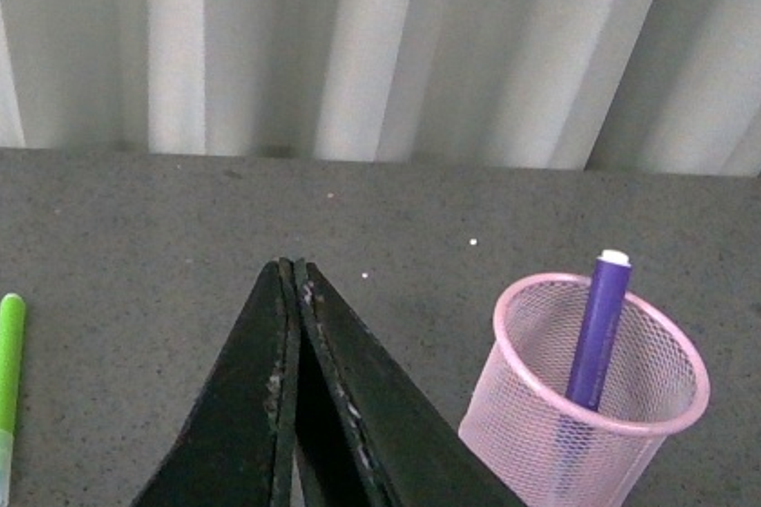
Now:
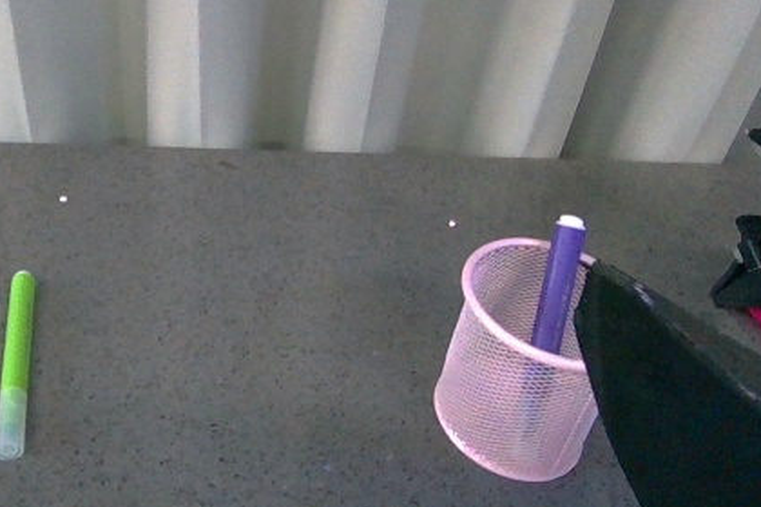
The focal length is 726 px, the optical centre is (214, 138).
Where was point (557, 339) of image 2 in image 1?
[596, 387]
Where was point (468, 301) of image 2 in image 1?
[499, 344]
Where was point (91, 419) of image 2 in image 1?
[82, 464]
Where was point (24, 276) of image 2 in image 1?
[13, 299]
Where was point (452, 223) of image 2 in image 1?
[473, 242]
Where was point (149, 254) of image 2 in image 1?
[148, 274]
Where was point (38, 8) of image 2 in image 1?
[32, 5]
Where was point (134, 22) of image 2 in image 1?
[135, 21]
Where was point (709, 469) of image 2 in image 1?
on the gripper
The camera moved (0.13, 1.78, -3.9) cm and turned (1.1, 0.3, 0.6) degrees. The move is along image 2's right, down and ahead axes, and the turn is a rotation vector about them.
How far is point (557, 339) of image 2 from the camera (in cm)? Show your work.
Match in image 1: (596, 387)
Lens distortion: small
Corrected for the turn = (596, 387) rotated by (-1.1, -0.3, -0.6) degrees = (596, 398)
Shift in y = 398 - 339 = 59 px
Pixels from centre = 398 - 138 = 260 px
Depth = (focal length * move down - pixels from centre * move ahead) / shift = (726 * 1.78 - 260 * (-3.9)) / 59 = (1292.28 - (-1014)) / 59 = 2306.28 / 59 = 39.1 cm
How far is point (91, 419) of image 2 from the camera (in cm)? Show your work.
Match in image 1: (82, 464)
Lens distortion: small
Corrected for the turn = (82, 464) rotated by (-1.1, -0.3, -0.6) degrees = (80, 483)
Shift in y = 483 - 419 = 64 px
Pixels from centre = 483 - 138 = 345 px
Depth = (focal length * move down - pixels from centre * move ahead) / shift = (726 * 1.78 - 345 * (-3.9)) / 64 = (1292.28 - (-1345.5)) / 64 = 2637.78 / 64 = 41.2 cm
